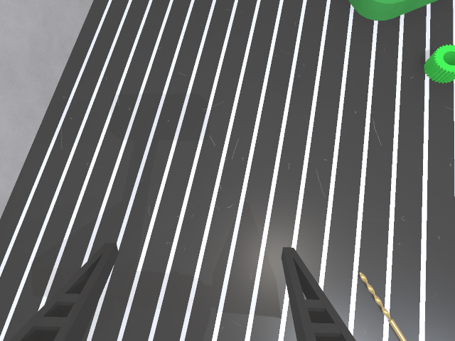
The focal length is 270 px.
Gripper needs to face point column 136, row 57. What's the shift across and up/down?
The gripper is lined up with point column 136, row 57 once it moves 73 millimeters left and 57 millimeters up.
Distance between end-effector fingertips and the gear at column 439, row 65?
Distance from the fingertips to the gear at column 439, row 65: 224 millimeters.
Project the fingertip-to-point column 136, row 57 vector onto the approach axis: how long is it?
Point column 136, row 57 lies ahead of the gripper tips, along the gripper axis, by 180 millimeters.
